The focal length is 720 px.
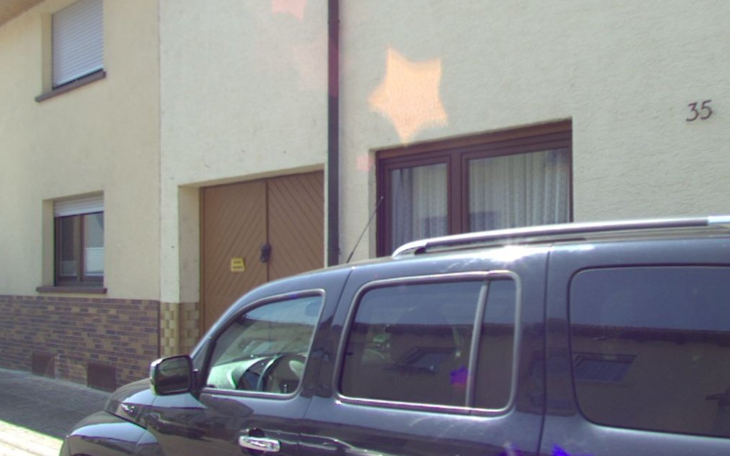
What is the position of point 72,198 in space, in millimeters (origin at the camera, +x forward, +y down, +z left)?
(10639, -409, 4170)

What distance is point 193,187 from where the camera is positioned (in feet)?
28.1

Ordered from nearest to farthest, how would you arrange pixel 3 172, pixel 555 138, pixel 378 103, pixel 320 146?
pixel 555 138
pixel 378 103
pixel 320 146
pixel 3 172

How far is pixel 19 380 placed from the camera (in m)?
10.6

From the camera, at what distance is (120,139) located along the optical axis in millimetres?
9352

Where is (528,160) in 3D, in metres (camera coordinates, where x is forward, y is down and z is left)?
(5.72, -0.52, -1.31)

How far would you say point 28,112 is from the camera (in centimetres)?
1136

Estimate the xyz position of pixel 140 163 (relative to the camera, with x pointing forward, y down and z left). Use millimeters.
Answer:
(9024, -758, 2715)

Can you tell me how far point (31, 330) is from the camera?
432 inches

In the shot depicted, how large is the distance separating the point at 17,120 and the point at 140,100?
3677 mm

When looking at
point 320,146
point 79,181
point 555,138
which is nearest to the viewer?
point 555,138

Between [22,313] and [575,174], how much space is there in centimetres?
924

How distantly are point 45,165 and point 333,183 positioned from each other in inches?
248

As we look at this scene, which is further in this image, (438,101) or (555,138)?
(438,101)

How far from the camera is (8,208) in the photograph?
1184cm

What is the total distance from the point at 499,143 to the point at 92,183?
6378 mm

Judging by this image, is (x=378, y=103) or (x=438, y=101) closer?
(x=438, y=101)

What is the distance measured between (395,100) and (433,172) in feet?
2.39

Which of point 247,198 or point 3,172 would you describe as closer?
point 247,198

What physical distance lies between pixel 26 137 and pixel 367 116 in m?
7.17

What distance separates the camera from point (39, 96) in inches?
437

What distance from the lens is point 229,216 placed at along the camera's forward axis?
8190mm

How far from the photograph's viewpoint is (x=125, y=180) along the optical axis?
9.29 meters
